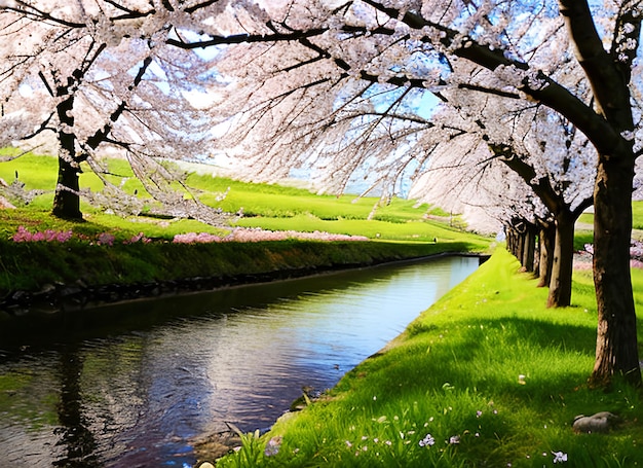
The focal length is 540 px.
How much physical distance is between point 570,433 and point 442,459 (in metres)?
1.31

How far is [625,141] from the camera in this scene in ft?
19.2

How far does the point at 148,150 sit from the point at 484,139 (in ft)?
39.0

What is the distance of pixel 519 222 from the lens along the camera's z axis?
27469 millimetres

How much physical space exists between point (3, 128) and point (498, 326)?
45.6ft

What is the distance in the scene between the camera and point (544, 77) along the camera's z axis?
5453mm

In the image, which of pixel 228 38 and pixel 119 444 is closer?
pixel 228 38

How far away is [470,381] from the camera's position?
639cm

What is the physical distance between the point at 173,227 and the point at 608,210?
25.9 m

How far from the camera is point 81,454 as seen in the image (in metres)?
5.99

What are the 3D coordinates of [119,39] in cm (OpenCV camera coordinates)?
(-185, -178, 499)

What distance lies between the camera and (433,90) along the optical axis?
20.5ft

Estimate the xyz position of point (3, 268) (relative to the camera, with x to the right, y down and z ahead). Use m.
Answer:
(-8.02, 0.88, 13.71)

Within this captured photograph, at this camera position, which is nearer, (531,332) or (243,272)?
(531,332)

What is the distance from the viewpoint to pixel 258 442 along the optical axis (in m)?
4.83

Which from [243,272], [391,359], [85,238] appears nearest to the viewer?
[391,359]

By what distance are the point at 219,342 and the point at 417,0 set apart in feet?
28.8

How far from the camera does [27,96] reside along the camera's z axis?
22.2m

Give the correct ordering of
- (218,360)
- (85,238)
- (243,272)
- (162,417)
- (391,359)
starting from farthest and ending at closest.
(243,272) → (85,238) → (218,360) → (391,359) → (162,417)

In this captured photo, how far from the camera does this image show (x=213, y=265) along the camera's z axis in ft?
71.5

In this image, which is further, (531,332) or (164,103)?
(164,103)

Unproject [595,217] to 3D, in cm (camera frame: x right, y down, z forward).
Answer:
(312, -19, 619)

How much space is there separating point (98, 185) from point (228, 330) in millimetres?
54179
